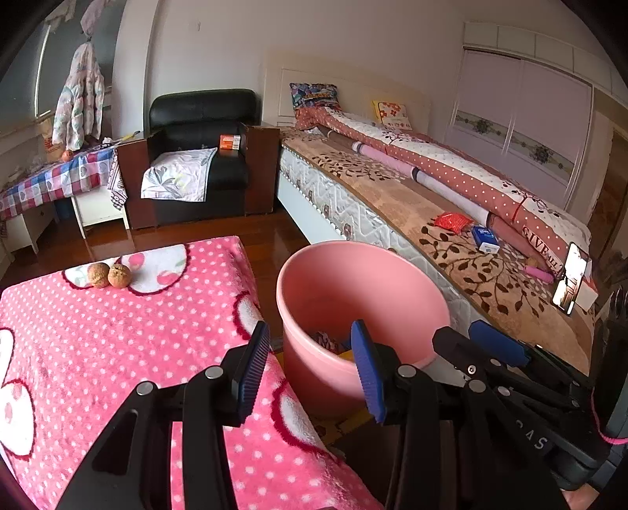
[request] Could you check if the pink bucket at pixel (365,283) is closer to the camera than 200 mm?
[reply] no
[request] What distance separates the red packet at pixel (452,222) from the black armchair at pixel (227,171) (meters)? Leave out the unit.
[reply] 1.125
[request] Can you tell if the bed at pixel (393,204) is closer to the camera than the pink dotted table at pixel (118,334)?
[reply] no
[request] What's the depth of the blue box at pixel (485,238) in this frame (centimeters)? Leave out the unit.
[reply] 44.8
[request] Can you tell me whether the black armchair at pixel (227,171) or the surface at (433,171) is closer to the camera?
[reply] surface at (433,171)
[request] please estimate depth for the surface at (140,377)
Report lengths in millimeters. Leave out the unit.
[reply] 183
